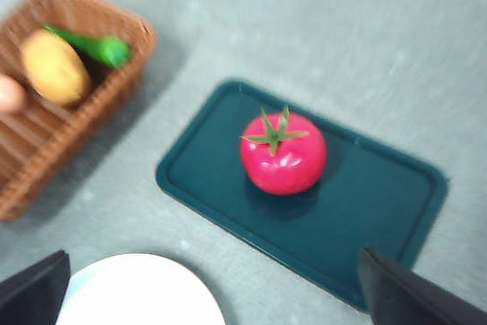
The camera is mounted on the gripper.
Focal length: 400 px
Q1. How far across, left or right, is the yellow potato from the jaws? In cm, please. Round it.
A1. 17 cm to the left

Q2. how far sideways is the dark tray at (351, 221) from the tool tip
In cm, please. Round it.
A2. 13 cm to the right

Q3. In the gripper's own coordinates, how far up or down is the yellow potato from its approach axis? In cm, please. Round it.
A3. 1 cm up

Q4. how far r the fingers from the green pepper
In cm, please. Round it.
A4. About 37 cm

Q5. How far apart are the jaw tips and the tomato? In cm, please. Round it.
A5. About 25 cm

